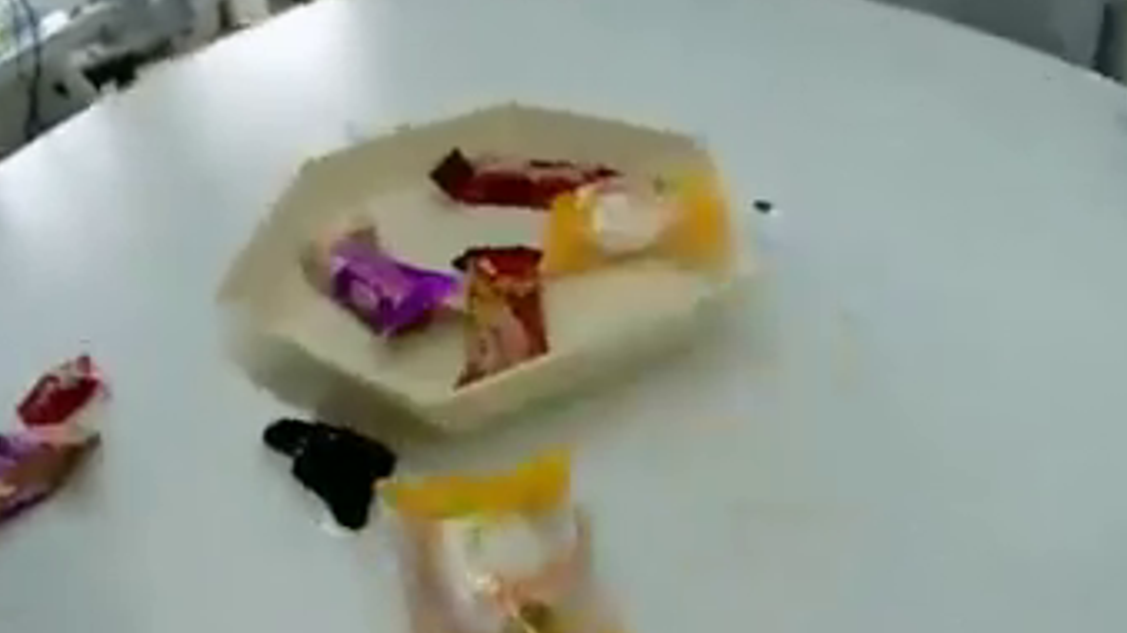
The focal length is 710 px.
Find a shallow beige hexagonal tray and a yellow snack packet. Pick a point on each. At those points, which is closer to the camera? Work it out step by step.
Shallow beige hexagonal tray: pixel (341, 181), depth ≈ 32.2 cm
Yellow snack packet: pixel (618, 221), depth ≈ 26.8 cm
Depths: 26.8 < 32.2
Closer to the camera: yellow snack packet
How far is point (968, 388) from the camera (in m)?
0.222
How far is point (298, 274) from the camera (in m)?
0.287
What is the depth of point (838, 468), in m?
0.205
